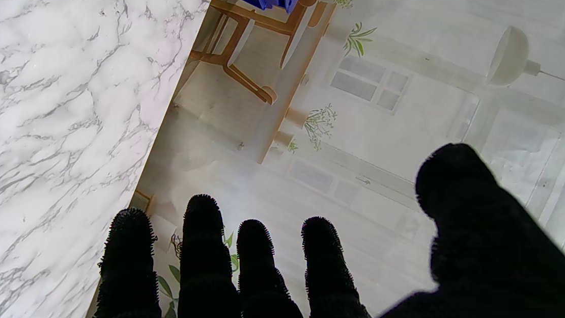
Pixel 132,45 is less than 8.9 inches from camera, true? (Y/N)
N.
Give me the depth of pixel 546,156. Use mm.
About 568 millimetres from the camera.
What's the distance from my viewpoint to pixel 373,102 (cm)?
Looks like 61 centimetres.
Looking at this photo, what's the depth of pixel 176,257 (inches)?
Approximately 24 inches.
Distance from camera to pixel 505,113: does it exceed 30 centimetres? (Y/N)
Y.
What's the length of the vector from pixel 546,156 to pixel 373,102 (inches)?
About 14 inches.
